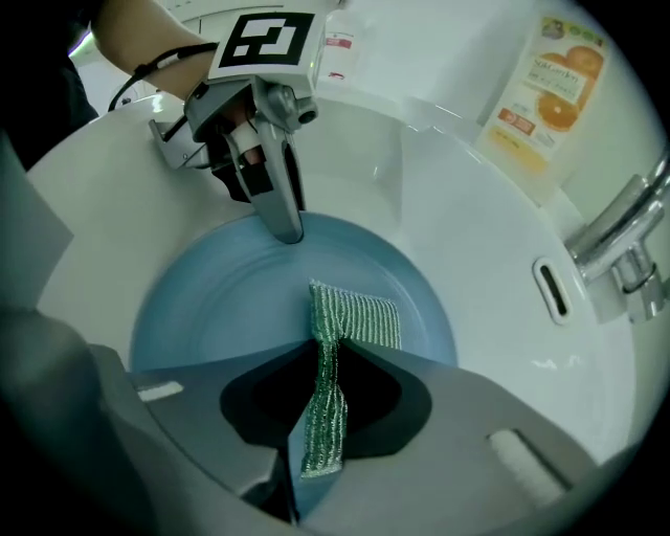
Depth-wise, which is further back, the surface at (355, 232) or the surface at (282, 159)?
=> the surface at (355, 232)
distance from camera to the surface at (205, 253)? A rough figure will do. Write numbers in words.
=> four inches
Estimate depth: the surface at (365, 166). A rough figure will do. Write numbers in words.
=> nine inches
Find the distance between the surface at (302, 254) and the camera. A rough figure will do. Write numbers in words.
=> six inches
Guess how far the surface at (343, 125) is from the lens. A rough figure will do. Write numbers in words.
=> seven inches
Estimate depth: the surface at (476, 329). A rough figure will do. Write numbers in words.
=> four inches
If you measured straight from the surface at (365, 166) to the surface at (355, 232) with a ruler, what would you get? A rough figure will do. Write numbers in words.
=> six inches
